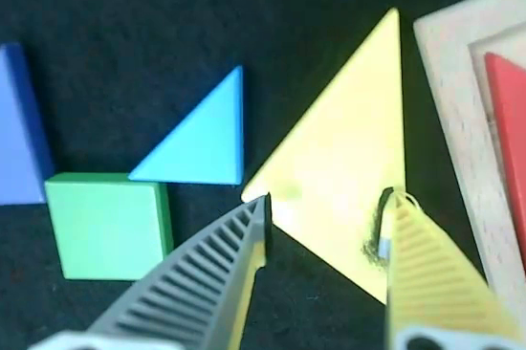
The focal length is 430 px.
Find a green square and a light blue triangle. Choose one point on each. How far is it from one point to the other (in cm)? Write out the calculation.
Green square: pixel (109, 224), depth ≈ 12.9 cm
Light blue triangle: pixel (202, 142), depth ≈ 12.1 cm
Gap across the image ≈ 3.8 cm
Depth gap = 12.9 - 12.1 = 0.8 cm
Distance = √(gap across the image² + depth gap²) = √(3.8² + 0.8²) = 3.9 cm
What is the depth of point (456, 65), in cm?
11.1
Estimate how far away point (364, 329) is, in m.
0.147
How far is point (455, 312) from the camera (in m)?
0.084
